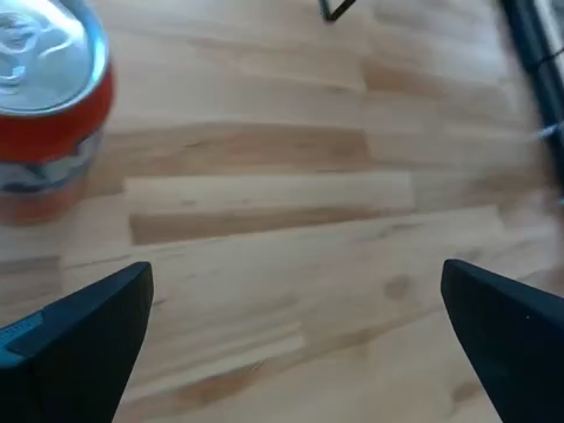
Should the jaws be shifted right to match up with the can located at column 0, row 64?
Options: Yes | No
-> No
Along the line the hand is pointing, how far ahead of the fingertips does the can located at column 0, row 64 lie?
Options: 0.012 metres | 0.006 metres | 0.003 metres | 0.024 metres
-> 0.024 metres
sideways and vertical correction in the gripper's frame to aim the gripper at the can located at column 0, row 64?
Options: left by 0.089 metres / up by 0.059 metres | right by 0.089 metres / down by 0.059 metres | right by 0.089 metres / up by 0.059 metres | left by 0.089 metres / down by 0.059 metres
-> left by 0.089 metres / up by 0.059 metres
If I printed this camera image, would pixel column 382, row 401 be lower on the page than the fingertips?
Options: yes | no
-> yes
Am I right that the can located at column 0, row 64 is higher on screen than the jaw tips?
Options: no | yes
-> yes
